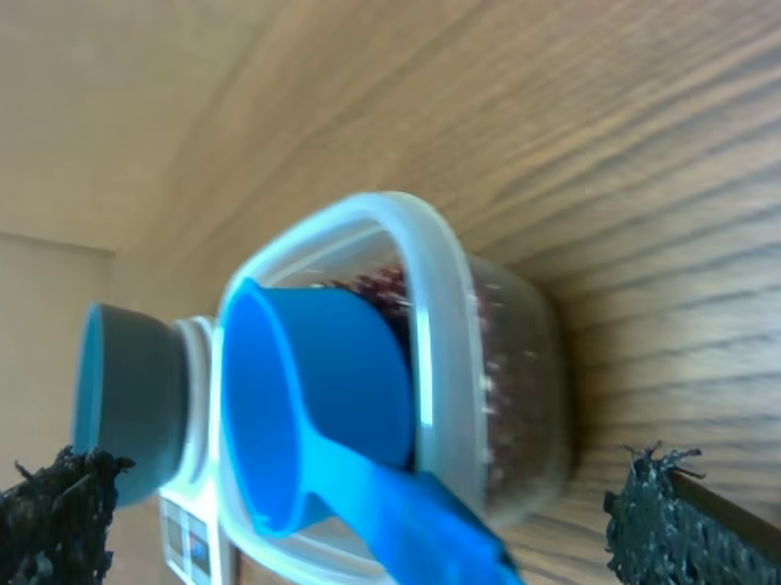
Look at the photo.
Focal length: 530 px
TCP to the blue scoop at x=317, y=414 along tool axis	4.6 cm.
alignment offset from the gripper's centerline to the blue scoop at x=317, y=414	1.5 cm left / 2.0 cm down.
